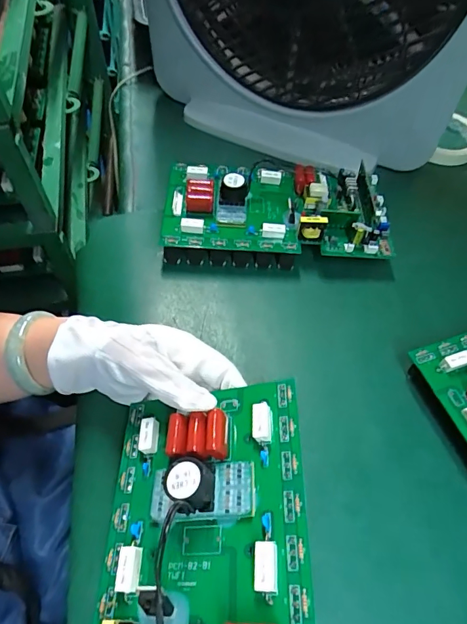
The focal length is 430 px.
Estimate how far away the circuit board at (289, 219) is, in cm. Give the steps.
Opposite edges: (162, 215), (389, 222)
Real span ≈ 23.6 cm
Span in pixels = √((389 - 162)² + (222 - 215)²) = 227 px
Depth = focal length · real span / span in pixels = 430 · 23.6 / 227 = 44.7 cm
